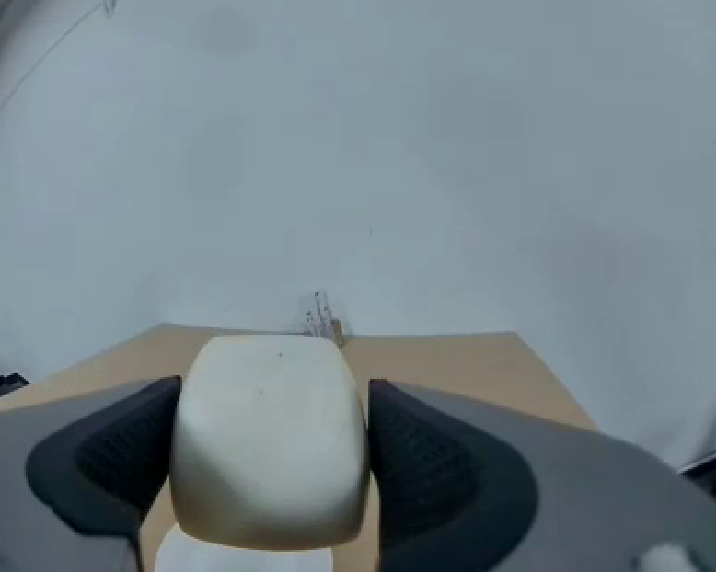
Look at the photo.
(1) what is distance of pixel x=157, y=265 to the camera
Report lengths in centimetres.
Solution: 68.2 centimetres
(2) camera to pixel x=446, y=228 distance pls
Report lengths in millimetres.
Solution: 592 millimetres
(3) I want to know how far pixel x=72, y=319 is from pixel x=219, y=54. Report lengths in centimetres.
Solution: 120.0 centimetres
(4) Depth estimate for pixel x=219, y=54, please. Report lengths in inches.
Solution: 20.6 inches
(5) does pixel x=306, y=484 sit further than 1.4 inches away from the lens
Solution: yes
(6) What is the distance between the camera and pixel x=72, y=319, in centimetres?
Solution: 79.2 centimetres
